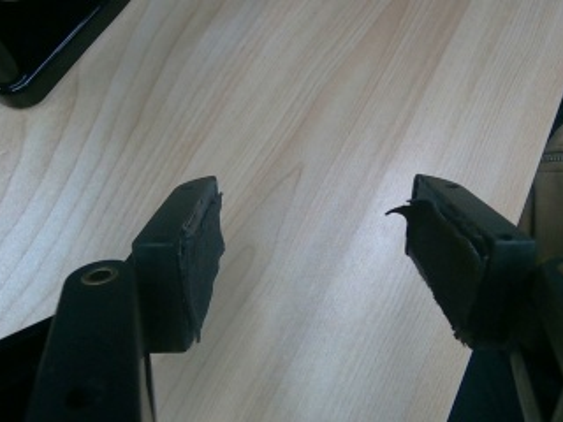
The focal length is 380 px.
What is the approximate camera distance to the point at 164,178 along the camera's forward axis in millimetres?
189

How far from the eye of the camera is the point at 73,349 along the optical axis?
2.26 inches

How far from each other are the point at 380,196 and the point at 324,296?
0.204 feet

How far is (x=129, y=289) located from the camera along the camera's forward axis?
70mm

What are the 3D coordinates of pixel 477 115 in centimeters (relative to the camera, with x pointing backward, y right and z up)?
(-22.8, 11.9, 5.8)

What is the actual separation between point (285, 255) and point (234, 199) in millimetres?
38

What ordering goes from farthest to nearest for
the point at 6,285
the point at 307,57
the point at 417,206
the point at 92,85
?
the point at 307,57
the point at 92,85
the point at 6,285
the point at 417,206

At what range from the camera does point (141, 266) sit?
76 mm

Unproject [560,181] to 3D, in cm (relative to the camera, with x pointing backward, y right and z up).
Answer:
(-26.1, 19.5, 2.0)

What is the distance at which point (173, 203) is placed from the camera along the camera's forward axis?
95 mm

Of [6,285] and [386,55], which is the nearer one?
[6,285]

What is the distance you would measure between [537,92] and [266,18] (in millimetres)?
178

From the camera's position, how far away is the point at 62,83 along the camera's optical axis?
7.54 inches

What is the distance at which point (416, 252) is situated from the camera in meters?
0.103

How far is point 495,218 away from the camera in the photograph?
0.262 feet

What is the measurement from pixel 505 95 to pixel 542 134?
0.109 feet

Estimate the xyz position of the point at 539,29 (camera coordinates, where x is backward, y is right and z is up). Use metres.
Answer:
(-0.254, 0.175, 0.124)

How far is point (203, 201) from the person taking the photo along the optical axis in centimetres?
9.7

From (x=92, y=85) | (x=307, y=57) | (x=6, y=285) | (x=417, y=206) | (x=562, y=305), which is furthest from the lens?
(x=307, y=57)

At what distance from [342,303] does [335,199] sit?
0.053m

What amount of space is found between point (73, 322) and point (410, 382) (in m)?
0.173

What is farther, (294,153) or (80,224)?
(294,153)

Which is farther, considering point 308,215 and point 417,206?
point 308,215
